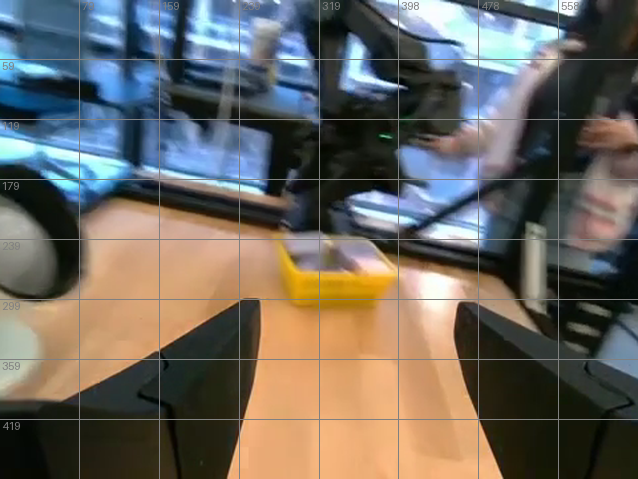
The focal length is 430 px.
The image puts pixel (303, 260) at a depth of 23.1 in.
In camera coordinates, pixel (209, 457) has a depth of 2.9 in.
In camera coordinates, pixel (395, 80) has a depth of 22.4 in.
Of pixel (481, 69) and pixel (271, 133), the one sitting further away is pixel (481, 69).
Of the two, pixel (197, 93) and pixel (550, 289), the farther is pixel (197, 93).
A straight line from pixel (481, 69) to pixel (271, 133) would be 110.1 in long.
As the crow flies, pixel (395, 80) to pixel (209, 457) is 22.3 in.
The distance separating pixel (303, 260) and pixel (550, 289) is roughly 19.7 in.
